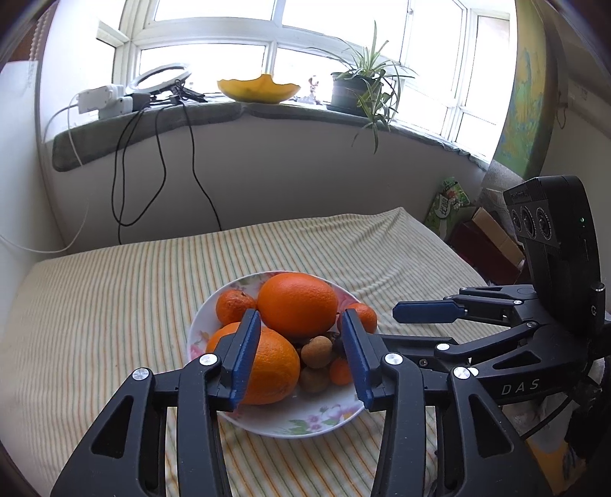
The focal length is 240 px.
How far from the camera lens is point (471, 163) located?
747 mm

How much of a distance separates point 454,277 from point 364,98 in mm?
408

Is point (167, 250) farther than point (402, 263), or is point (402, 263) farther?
point (402, 263)

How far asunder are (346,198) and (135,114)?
54.3 centimetres

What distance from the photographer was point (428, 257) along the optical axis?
38.2 centimetres

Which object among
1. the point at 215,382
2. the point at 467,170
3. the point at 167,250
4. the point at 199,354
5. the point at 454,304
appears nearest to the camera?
the point at 215,382

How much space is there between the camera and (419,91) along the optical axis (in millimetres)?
1223

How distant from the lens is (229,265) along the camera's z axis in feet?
0.996

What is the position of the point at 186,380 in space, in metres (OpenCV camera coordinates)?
(-0.038, 0.042, 0.064)

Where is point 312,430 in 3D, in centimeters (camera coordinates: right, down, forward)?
(0.8, 12.5, 13.1)

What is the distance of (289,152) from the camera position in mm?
469

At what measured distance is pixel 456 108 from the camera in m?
1.363

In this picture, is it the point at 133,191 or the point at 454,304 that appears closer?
the point at 454,304

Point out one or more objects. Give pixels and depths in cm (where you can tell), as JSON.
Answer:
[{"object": "green bag", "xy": [446, 202], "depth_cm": 72.5}, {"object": "power strip", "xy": [102, 101]}, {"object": "yellow bowl", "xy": [258, 88], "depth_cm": 36.2}, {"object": "potted plant", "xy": [354, 91]}]

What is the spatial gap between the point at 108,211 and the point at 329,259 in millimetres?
437

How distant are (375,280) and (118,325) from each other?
33.8 centimetres

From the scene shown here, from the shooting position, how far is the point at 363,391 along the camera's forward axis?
68mm

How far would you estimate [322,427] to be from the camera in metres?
0.134
